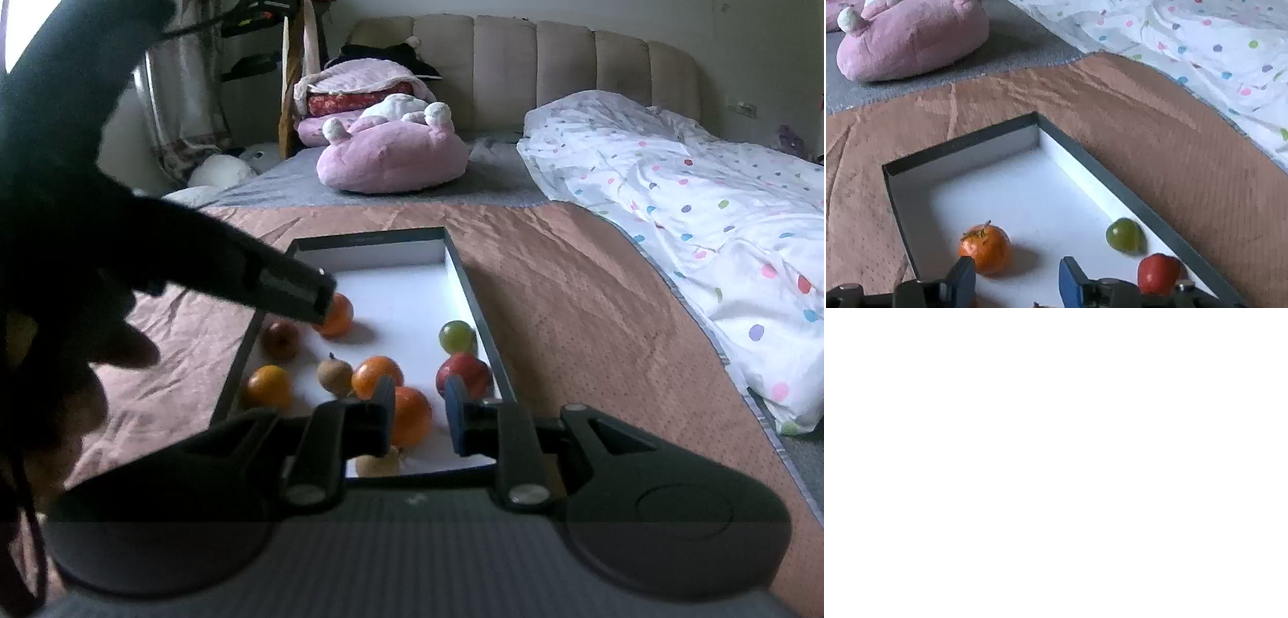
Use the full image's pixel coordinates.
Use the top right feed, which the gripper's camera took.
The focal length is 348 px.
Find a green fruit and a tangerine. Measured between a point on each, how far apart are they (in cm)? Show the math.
Green fruit: at (1122, 235), depth: about 26.5 cm
Tangerine: at (984, 249), depth: about 25.1 cm
Gap in the image plane: about 10.8 cm
Depth gap = 26.5 - 25.1 = 1.4 cm
Distance = sqrt(gap in the image plane^2 + depth gap^2) = sqrt(10.8^2 + 1.4^2) = 10.9 cm
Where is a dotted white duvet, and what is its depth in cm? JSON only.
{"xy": [1227, 46], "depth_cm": 47.5}
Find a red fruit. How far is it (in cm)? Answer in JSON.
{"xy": [1158, 273], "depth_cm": 22.5}
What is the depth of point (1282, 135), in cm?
33.3
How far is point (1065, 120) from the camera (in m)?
0.43
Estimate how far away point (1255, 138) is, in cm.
38.4
